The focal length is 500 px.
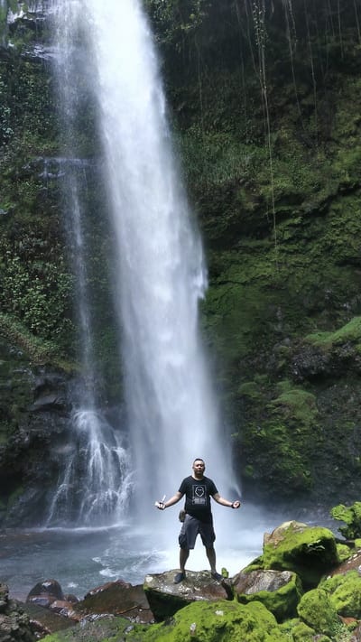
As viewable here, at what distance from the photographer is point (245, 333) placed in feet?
48.3

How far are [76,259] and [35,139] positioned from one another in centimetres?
510

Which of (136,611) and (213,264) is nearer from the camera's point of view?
(136,611)

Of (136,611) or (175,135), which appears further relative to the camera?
(175,135)

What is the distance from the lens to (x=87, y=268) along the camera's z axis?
16391mm

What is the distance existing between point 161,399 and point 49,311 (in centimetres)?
458

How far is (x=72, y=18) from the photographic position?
62.1 feet

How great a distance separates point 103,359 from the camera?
15242mm

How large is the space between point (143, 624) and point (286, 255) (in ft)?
39.5

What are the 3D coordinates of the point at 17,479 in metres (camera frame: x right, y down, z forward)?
(-4.07, 3.97, 12.49)

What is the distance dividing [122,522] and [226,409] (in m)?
3.84

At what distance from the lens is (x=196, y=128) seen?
17.8 meters

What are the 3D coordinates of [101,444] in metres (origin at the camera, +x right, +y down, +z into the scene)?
(-2.08, 3.26, 13.19)

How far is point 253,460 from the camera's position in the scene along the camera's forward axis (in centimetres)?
1211

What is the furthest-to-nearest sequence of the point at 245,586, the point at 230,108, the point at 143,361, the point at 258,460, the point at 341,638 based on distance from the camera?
the point at 230,108 → the point at 143,361 → the point at 258,460 → the point at 245,586 → the point at 341,638

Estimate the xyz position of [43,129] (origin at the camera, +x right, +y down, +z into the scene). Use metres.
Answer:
(-4.99, -6.98, 18.22)

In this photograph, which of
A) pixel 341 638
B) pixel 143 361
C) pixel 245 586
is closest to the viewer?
pixel 341 638

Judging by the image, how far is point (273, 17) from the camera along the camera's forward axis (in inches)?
646

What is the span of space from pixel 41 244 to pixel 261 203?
7.24 meters

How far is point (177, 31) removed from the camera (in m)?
17.0

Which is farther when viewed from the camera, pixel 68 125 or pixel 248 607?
pixel 68 125

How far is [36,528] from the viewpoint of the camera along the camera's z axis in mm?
11852

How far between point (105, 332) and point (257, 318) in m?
4.74
